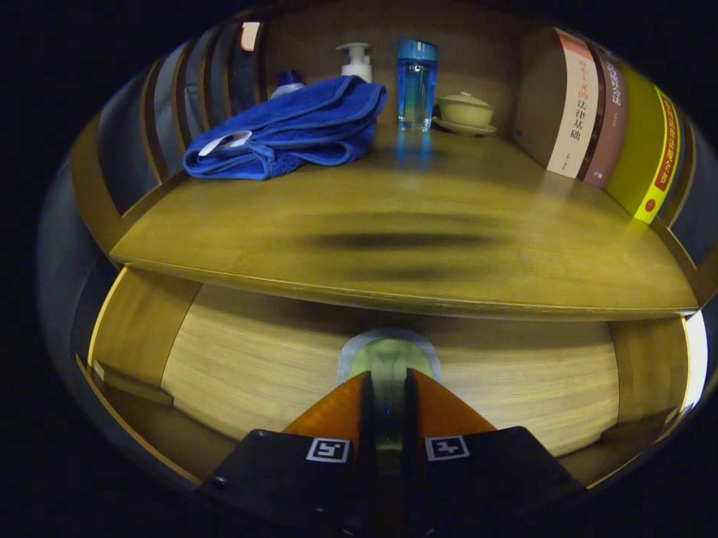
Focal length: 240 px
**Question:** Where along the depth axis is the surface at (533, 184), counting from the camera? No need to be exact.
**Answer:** Around 15 cm

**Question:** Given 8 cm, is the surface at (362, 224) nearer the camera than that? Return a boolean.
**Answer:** False

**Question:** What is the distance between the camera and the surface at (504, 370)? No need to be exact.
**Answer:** Around 16 cm

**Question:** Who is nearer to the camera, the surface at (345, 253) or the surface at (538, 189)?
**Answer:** The surface at (345, 253)

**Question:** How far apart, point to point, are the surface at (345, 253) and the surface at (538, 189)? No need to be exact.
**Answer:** Around 17 cm

